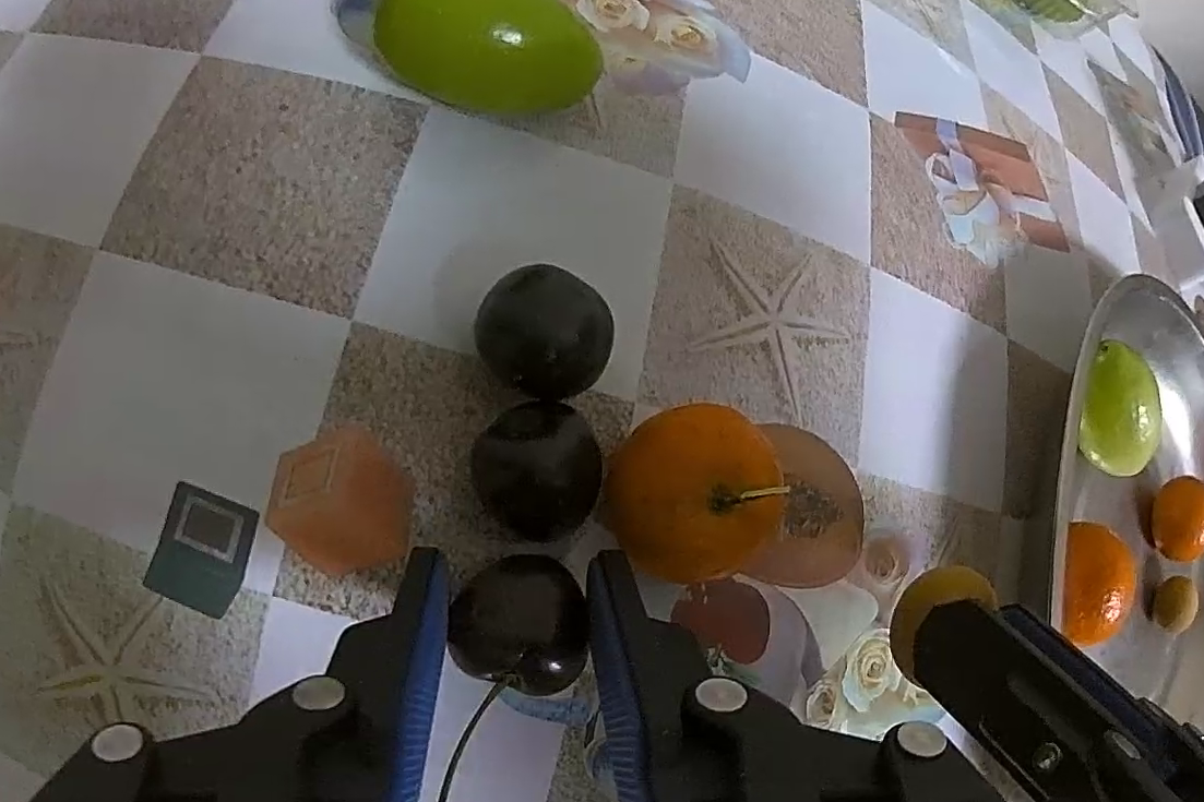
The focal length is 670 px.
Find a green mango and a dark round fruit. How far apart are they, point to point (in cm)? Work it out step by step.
Green mango: pixel (483, 38), depth ≈ 13.7 cm
Dark round fruit: pixel (543, 328), depth ≈ 12.9 cm
Difference in the image plane ≈ 6.9 cm
Depth difference = 13.7 - 12.9 = 0.8 cm
Straight-line distance = √(difference in the image plane² + depth difference²) = √(6.9² + 0.8²) = 6.9 cm
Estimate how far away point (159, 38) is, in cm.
15.1
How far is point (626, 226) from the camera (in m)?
0.164
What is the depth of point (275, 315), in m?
0.142
